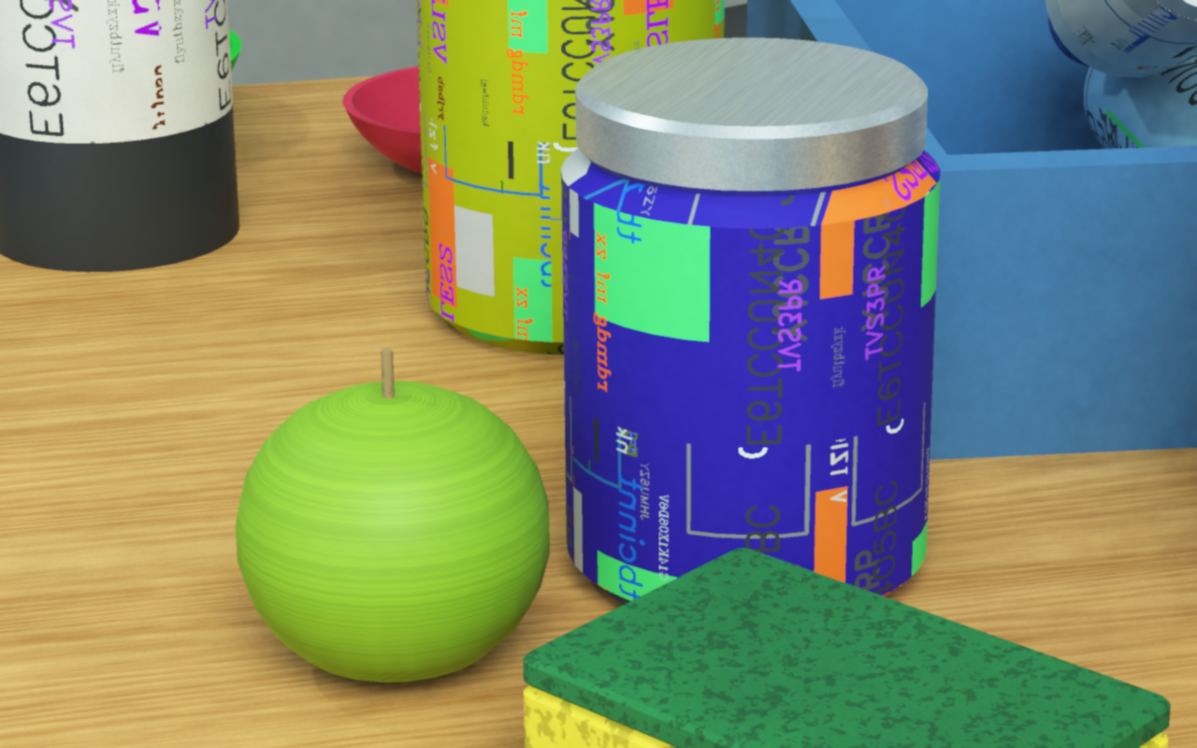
Any idea how far the spot at pixel (260,314) is from the jar near (748,312), in cm? About 25.8 centimeters
Any idea how far the spot at pixel (890,365) is from the spot at pixel (39,236), in cm? About 33.6 centimeters
Any idea how far the spot at pixel (669,466) is from the spot at pixel (45,13), in cm? About 30.3 centimeters
Any idea how far the spot at pixel (53,579) is from the spot at pixel (86,69), in cm? About 22.3 centimeters
